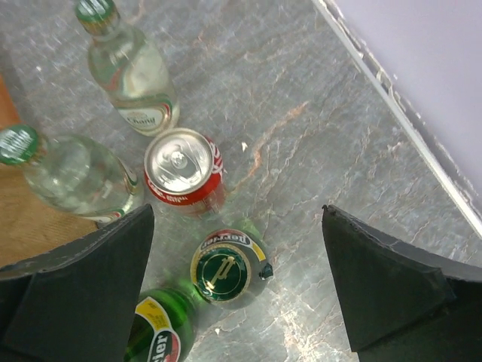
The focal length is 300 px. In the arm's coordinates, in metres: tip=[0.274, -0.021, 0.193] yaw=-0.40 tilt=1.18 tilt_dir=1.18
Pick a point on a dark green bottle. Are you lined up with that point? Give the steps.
Dark green bottle: pixel (164, 326)
Spot straight below the gripper: (241, 245)
Offset right in the image ≈ -0.052 m
Offset up in the image ≈ -0.063 m
Image right, in the arm's axes = (cos(yaw), sin(yaw)) = (cos(-0.40), sin(-0.40)) = (0.921, -0.389)
Image up, in the arm's axes = (-sin(yaw), cos(yaw)) = (0.389, 0.921)
Move = offset right × image right + offset up × image up = -0.052 × (0.921, -0.389) + (-0.063) × (0.389, 0.921) = (-0.072, -0.038) m
Goal = tip + move = (0.274, -0.021) + (-0.072, -0.038) = (0.202, -0.059) m
Length of the move = √((-0.072)² + (-0.038)²) = 0.081 m
Lined up (within 0.02 m)? 0.081 ≥ 0.02, so no
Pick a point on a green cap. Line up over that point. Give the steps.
Green cap: pixel (19, 139)
Spot straight below the gripper: (241, 245)
Offset right in the image ≈ -0.131 m
Offset up in the image ≈ 0.048 m
Image right, in the arm's axes = (cos(yaw), sin(yaw)) = (cos(-0.40), sin(-0.40)) = (0.921, -0.389)
Image up, in the arm's axes = (-sin(yaw), cos(yaw)) = (0.389, 0.921)
Move = offset right × image right + offset up × image up = -0.131 × (0.921, -0.389) + 0.048 × (0.389, 0.921) = (-0.102, 0.095) m
Goal = tip + move = (0.274, -0.021) + (-0.102, 0.095) = (0.172, 0.074) m
Length of the move = √((-0.102)² + 0.095²) = 0.139 m
Lined up already (within 0.02 m)? 0.139 ≥ 0.02, so no
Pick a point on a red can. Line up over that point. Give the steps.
Red can: pixel (183, 161)
Spot straight below the gripper: (241, 245)
Offset right in the image ≈ -0.044 m
Offset up in the image ≈ 0.054 m
Image right, in the arm's axes = (cos(yaw), sin(yaw)) = (cos(-0.40), sin(-0.40)) = (0.921, -0.389)
Image up, in the arm's axes = (-sin(yaw), cos(yaw)) = (0.389, 0.921)
Move = offset right × image right + offset up × image up = -0.044 × (0.921, -0.389) + 0.054 × (0.389, 0.921) = (-0.020, 0.067) m
Goal = tip + move = (0.274, -0.021) + (-0.020, 0.067) = (0.254, 0.046) m
Length of the move = √((-0.020)² + 0.067²) = 0.070 m
Lined up already (within 0.02 m)? 0.070 ≥ 0.02, so no
